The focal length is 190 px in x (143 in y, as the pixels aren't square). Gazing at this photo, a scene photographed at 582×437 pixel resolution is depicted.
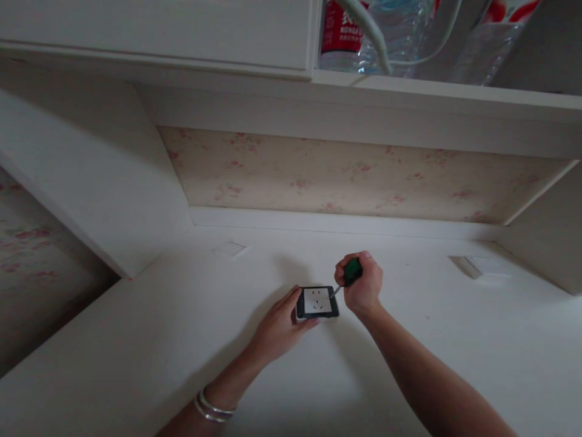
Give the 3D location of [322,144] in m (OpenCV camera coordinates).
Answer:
(0.088, -0.268, 0.503)

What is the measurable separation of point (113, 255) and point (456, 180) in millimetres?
1024

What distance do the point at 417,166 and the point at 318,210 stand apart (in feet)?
1.176

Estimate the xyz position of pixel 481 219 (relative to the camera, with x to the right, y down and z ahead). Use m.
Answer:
(0.746, 0.006, 0.641)

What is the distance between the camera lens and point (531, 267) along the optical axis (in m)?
0.533

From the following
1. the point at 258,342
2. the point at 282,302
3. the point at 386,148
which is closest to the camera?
the point at 258,342

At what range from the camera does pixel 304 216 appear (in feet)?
2.240

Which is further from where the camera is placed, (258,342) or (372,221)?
(372,221)

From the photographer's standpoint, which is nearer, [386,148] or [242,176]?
[386,148]

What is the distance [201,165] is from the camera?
598mm

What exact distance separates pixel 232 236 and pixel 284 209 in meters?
0.211

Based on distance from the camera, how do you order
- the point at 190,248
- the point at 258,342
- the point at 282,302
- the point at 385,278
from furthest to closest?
the point at 190,248 → the point at 385,278 → the point at 282,302 → the point at 258,342

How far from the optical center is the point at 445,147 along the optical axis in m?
0.458

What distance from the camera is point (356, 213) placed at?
66.2cm

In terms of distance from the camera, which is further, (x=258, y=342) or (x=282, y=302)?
(x=282, y=302)

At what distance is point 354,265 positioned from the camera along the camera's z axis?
27.6 cm

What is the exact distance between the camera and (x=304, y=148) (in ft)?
1.684

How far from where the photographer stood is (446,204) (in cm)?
60.4

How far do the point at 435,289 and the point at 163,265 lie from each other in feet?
2.606

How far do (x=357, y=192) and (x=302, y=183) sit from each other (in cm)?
18.9

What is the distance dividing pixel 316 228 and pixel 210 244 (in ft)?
1.139

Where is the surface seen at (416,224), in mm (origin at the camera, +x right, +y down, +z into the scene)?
(469, 27, 645)

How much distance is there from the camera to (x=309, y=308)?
1.261 feet
